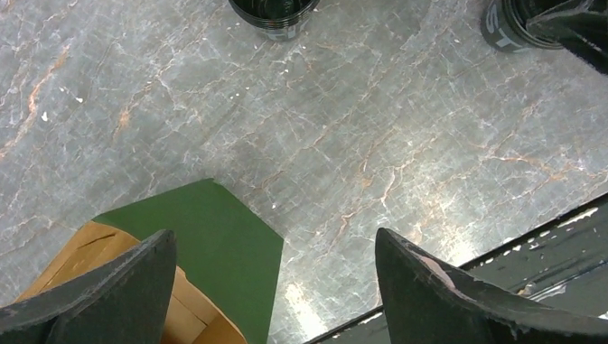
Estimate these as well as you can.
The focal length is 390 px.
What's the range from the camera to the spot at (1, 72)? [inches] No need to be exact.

approximately 17 in

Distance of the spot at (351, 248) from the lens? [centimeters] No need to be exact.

approximately 45 cm

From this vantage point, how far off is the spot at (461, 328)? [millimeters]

approximately 79 mm

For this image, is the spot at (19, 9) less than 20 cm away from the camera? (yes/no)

no

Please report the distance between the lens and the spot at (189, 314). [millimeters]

approximately 449 mm

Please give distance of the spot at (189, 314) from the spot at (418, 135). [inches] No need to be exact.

approximately 13 in

